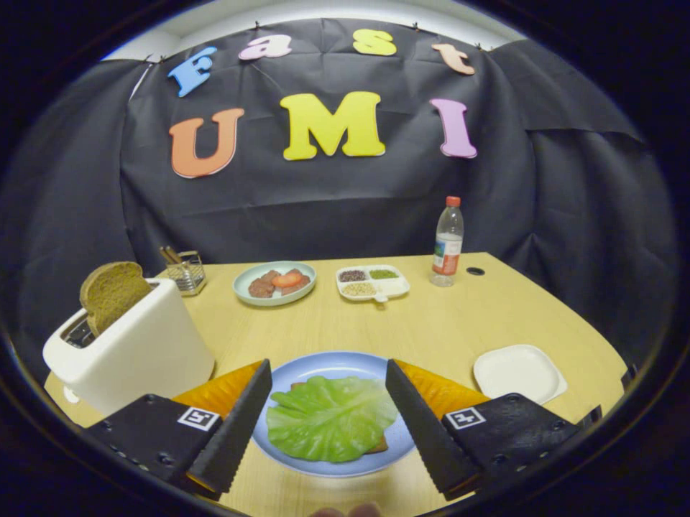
<question>For my depth test, please say which of the red cap at <453, 202> and the point at <242, 408> is the farther object.</question>
<answer>the red cap at <453, 202></answer>
<question>How far into the scene is the green lettuce leaf at <330, 418>, counting from the camera?</question>
<answer>approx. 17.7 centimetres</answer>
<question>Does the point at <396, 261> lie beyond 40 centimetres of the camera? Answer yes or no.</question>
<answer>yes</answer>
<question>Is the camera more than 51 centimetres away from the blue plate at <330, 364>? Answer yes or no.</question>
<answer>no</answer>
<question>Range to the wooden table at <445, 323>?</question>
<answer>approx. 38.2 centimetres</answer>
